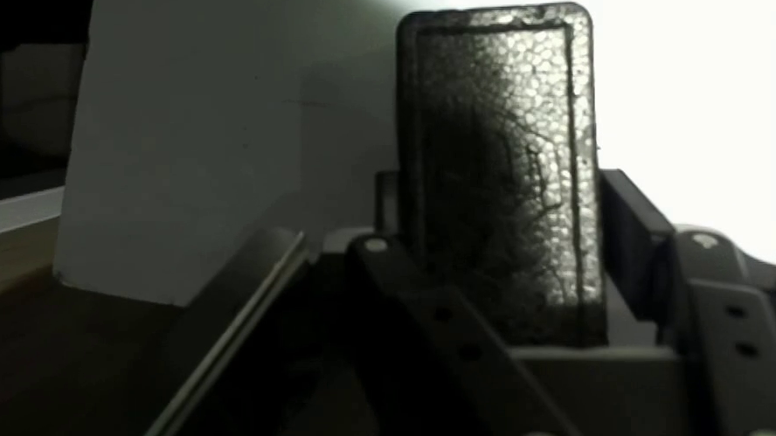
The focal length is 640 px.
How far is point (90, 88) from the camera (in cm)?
24.0
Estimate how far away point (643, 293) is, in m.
0.130
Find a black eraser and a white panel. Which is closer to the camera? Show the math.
Black eraser: at (502, 178), depth ≈ 14.5 cm
White panel: at (752, 92), depth ≈ 18.3 cm
Depths: 14.5 < 18.3
Closer: black eraser
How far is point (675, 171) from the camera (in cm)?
18.7
